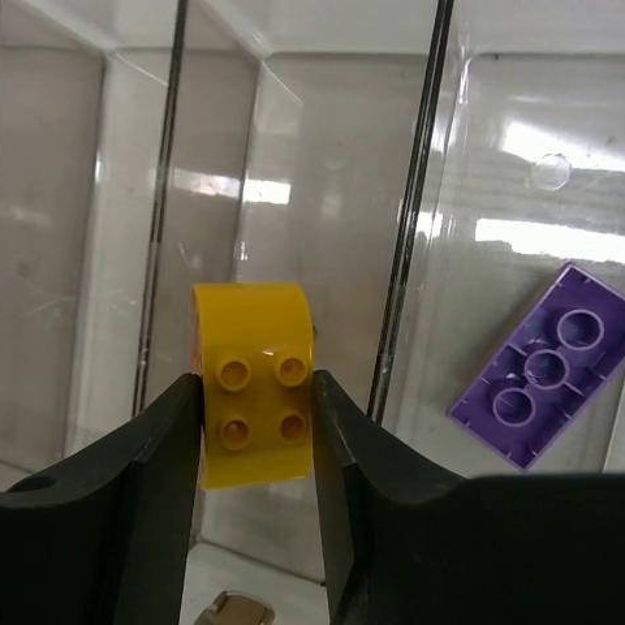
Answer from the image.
In the picture, would the rounded yellow lego at pixel (251, 335) be moved right or left to get to the purple lego at pixel (583, 328)?
Answer: right
From this view, does the purple lego at pixel (583, 328) appear narrower than 6.9 centimetres? True or false?
Answer: true
